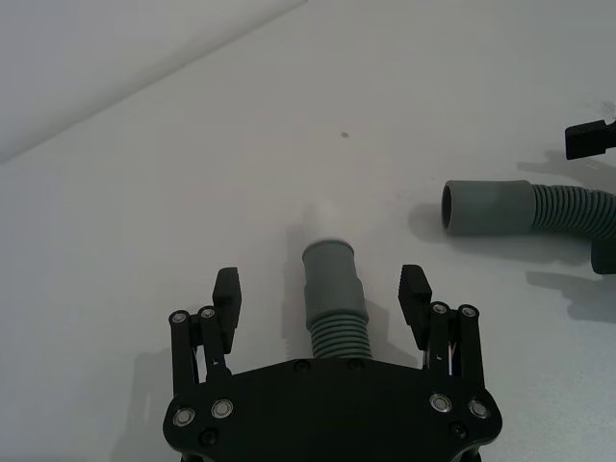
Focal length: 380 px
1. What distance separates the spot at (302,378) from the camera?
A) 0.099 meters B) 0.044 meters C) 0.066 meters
A
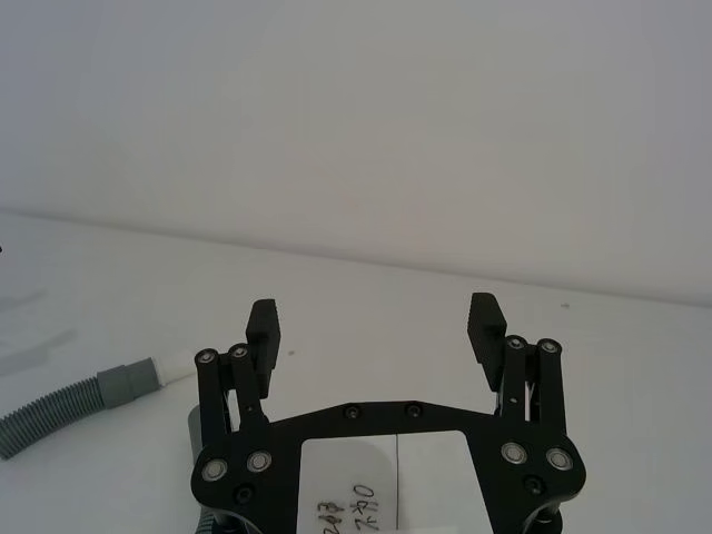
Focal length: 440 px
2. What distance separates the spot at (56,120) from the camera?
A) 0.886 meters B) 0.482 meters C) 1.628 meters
B
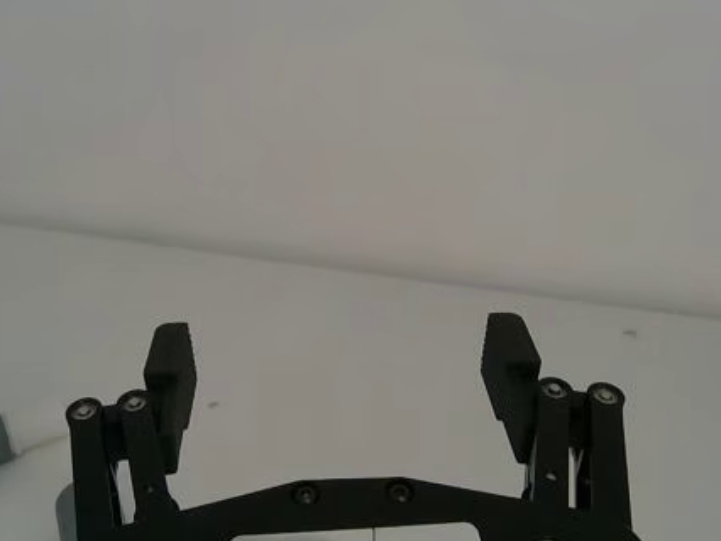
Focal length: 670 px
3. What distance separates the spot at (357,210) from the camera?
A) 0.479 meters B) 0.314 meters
A
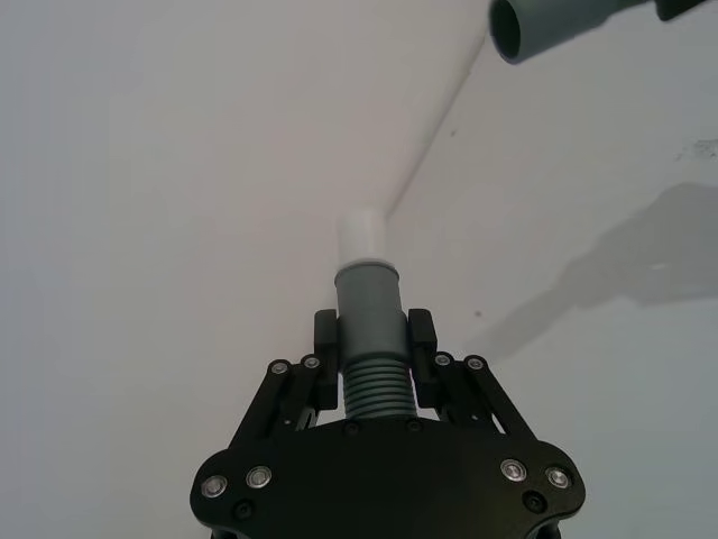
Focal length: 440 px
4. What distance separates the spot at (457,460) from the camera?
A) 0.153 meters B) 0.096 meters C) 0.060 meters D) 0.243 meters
B
